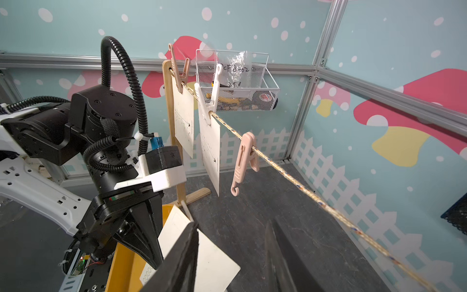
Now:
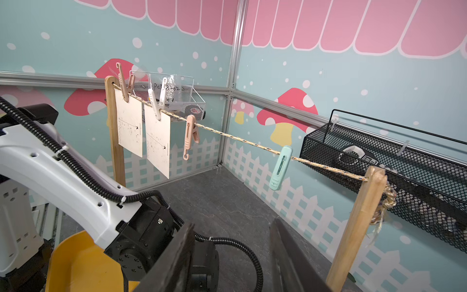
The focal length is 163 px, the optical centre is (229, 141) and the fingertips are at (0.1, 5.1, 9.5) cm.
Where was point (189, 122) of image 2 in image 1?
[244, 144]
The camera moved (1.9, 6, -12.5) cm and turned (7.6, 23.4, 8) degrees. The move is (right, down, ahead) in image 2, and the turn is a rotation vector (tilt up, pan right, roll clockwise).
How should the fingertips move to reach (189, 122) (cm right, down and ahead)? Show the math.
Same point in image 1: (244, 144)
Lens distortion: small
Corrected for the turn = (244, 144) rotated by (-7.6, -23.4, -8) degrees = (177, 169)
Disparity in y = 169 - 122 = 47 px
Pixels from centre = 169 - 141 = 28 px
Depth = (focal length · move down - pixels from centre · move ahead) / disparity = (163 · 6 - 28 · (-12.5)) / 47 = (978 - (-350)) / 47 = 1328 / 47 = 28.3 cm
Right of the camera ≈ -7.1 cm
Down from the camera ≈ -3.1 cm
From the fingertips = (right, down, depth) - fingertips = (-7.1, -3.1, 28.3) - (0.1, 5.1, 9.5) = (-7.2, -8.2, 18.8) cm
Is that point where the fingertips would close? no
